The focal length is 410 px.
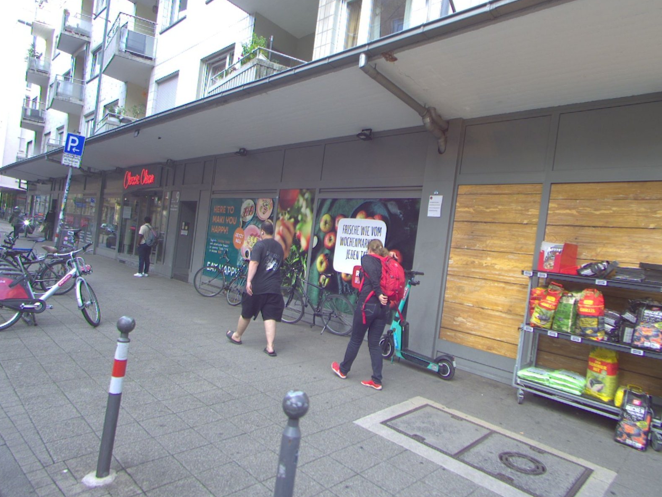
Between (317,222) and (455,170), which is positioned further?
(317,222)

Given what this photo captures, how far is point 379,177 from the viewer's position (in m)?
6.92

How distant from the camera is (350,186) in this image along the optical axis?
7380 millimetres

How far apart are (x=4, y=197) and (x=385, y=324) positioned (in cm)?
5814

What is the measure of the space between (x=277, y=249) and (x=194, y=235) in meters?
7.77

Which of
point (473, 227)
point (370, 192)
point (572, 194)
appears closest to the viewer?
point (572, 194)

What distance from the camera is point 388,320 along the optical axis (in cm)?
449

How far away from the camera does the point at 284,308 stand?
18.3 ft

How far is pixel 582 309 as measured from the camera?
4.14 m

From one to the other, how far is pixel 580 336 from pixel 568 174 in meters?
1.85

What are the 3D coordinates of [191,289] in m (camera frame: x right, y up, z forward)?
(-3.52, -1.00, 10.44)

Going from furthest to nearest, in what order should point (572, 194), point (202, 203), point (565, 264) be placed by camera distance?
point (202, 203) > point (572, 194) > point (565, 264)

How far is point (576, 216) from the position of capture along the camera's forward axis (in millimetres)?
4858

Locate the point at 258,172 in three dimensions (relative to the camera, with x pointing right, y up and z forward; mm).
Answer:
(-1633, 1650, 9410)

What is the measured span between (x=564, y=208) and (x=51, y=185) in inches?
1056

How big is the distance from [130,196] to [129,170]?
3.35 meters

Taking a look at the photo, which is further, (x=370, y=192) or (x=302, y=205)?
(x=302, y=205)

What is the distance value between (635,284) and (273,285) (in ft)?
12.9

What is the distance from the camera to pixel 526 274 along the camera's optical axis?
14.9 ft

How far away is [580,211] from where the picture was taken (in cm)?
482

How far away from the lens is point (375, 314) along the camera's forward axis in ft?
14.4

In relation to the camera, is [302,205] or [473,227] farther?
[302,205]

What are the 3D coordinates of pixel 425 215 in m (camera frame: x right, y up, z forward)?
(1.40, 0.47, 6.13)
